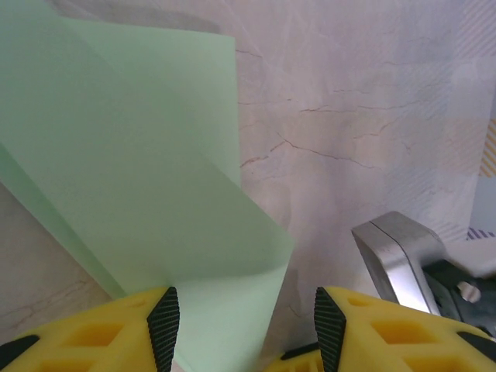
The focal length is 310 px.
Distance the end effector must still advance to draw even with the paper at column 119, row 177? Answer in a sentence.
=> Projected onto the approach axis, the distance from the fingertips to the paper at column 119, row 177 comes to 0.4 inches.
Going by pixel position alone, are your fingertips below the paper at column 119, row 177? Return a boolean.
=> True.
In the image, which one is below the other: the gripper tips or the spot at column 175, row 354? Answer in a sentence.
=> The spot at column 175, row 354 appears below the gripper tips in the image.
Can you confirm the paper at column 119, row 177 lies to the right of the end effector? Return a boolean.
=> false
